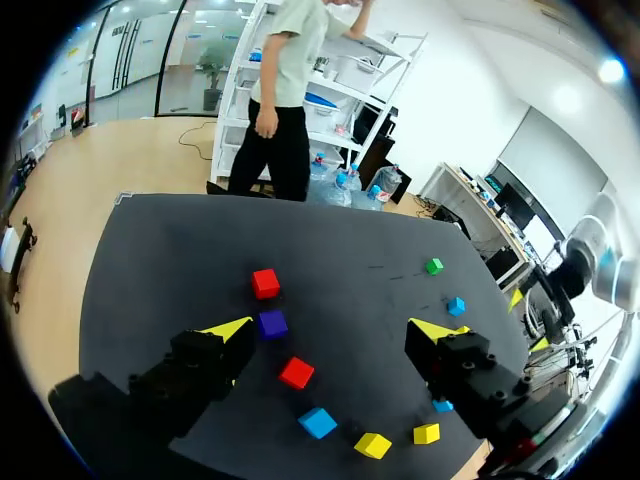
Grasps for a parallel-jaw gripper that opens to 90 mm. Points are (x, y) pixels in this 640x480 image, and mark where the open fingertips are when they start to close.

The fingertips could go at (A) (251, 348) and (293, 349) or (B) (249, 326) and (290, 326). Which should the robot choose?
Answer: B

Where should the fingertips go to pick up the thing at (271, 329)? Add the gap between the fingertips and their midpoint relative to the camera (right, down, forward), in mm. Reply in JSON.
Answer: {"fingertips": [[251, 331], [288, 324]], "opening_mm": 52, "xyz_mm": [-78, 110, 254]}

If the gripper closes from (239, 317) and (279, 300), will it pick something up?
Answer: No

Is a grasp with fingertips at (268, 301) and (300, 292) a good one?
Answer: No

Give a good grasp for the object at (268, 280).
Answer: [[242, 291], [280, 278]]

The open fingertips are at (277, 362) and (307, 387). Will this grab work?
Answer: Yes

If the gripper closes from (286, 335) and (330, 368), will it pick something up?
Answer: No

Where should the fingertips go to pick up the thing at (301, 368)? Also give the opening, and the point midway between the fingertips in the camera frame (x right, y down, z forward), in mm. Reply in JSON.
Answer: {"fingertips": [[275, 362], [310, 384]], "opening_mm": 53, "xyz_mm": [-46, 162, 224]}

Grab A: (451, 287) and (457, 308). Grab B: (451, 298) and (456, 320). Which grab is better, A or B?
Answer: B

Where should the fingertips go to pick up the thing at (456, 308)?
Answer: [[451, 297], [454, 321]]

